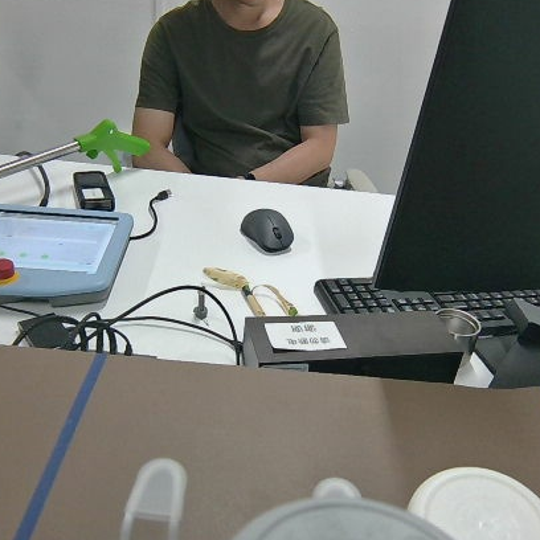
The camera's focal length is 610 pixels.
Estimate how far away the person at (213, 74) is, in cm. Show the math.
Real size ≈ 46.5 cm
Endpoints: (141, 67), (344, 89)
Size in the image = √((344 - 141)² + (89 - 67)²) = 204 px
Depth = focal length × real size / size in the image = 610 × 46.5 / 204 = 139.0 cm
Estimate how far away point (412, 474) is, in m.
0.456
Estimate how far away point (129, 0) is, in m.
2.128
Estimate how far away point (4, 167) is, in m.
0.933
